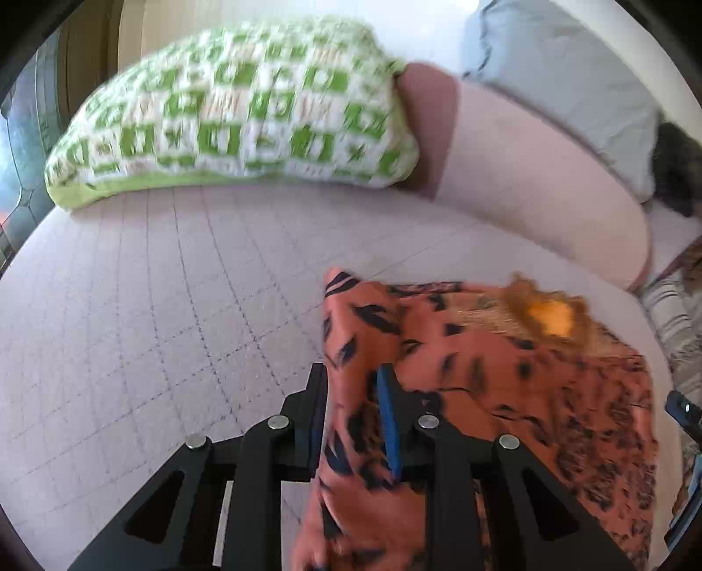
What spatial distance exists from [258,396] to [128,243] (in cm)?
22.3

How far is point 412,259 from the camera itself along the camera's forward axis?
0.941 ft

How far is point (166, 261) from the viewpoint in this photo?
8.48 inches

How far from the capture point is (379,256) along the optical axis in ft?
0.906

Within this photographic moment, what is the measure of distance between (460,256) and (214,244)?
282mm

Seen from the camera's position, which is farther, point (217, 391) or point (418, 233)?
point (418, 233)

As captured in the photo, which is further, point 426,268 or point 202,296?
point 426,268

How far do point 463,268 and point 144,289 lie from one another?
339 mm

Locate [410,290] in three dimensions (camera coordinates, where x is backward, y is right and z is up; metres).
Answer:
(-0.252, 0.057, 0.009)

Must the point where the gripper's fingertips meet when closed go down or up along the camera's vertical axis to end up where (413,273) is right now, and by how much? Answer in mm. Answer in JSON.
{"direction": "up", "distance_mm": 62}

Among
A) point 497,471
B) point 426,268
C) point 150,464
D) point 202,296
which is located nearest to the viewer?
point 497,471

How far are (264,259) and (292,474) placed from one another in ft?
0.676

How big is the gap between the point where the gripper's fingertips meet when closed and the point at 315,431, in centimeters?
5.3

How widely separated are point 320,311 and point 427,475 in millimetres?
169

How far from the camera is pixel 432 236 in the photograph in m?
0.327

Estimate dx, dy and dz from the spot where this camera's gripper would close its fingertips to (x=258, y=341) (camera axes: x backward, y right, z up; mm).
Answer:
(-62, -68, 4)

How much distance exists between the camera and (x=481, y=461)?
2.47 inches

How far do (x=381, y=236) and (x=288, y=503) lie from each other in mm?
270

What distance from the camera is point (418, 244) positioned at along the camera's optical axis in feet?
1.007

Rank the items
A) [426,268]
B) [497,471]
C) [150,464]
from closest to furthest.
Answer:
[497,471]
[150,464]
[426,268]

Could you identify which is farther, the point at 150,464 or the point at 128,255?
the point at 128,255

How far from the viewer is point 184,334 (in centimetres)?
18.0

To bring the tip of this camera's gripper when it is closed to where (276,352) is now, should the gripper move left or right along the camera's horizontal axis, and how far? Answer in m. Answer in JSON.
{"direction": "left", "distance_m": 0.053}

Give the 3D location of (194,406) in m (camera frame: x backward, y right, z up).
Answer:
(-0.151, -0.105, -0.072)

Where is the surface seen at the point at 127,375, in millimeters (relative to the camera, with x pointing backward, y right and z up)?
(-147, -167, -57)

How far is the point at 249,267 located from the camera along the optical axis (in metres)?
0.232

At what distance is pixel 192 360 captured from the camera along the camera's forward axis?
0.557 ft
